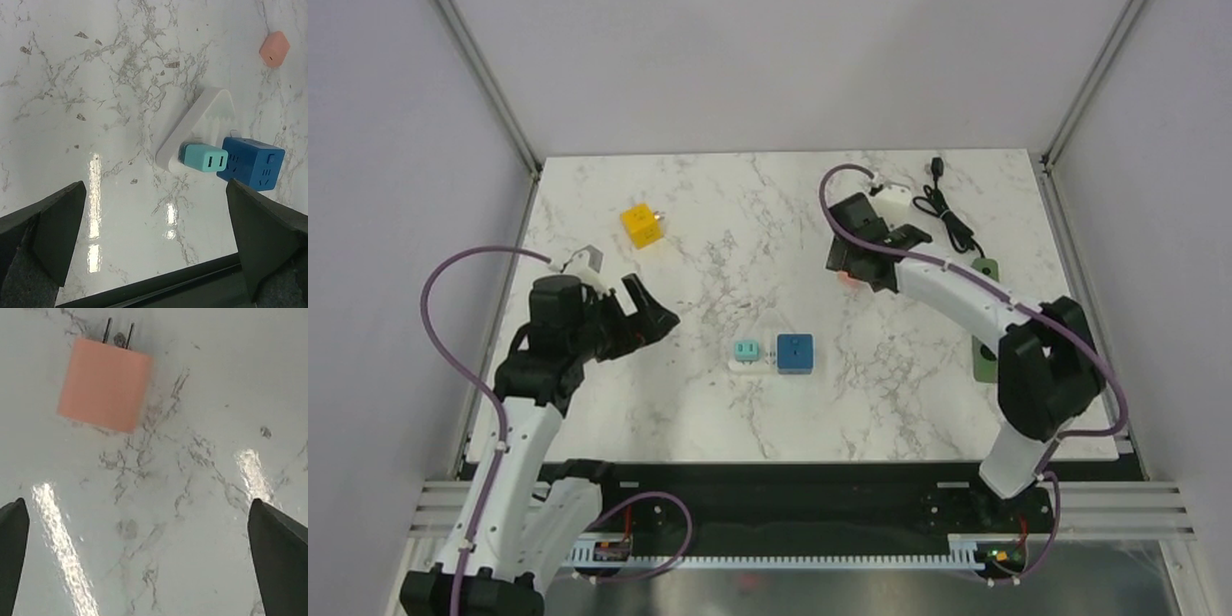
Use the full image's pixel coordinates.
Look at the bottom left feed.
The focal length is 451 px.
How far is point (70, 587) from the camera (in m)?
0.267
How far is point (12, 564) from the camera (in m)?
0.131
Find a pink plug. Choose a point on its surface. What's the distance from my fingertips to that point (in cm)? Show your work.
Where the fingertips would meet: pixel (137, 513), depth: about 14.9 cm
Pink plug: pixel (107, 383), depth: about 22.9 cm
Forward = object depth - fingertip depth = 22.9 - 14.9 = 8.0 cm
Right of the fingertips: about -1.6 cm
Down from the fingertips: about -5.5 cm
Straight-line distance = sqrt(forward^2 + right^2 + down^2) = sqrt(8.0^2 + (-1.6)^2 + (-5.5)^2) = 9.8 cm
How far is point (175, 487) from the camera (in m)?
0.259
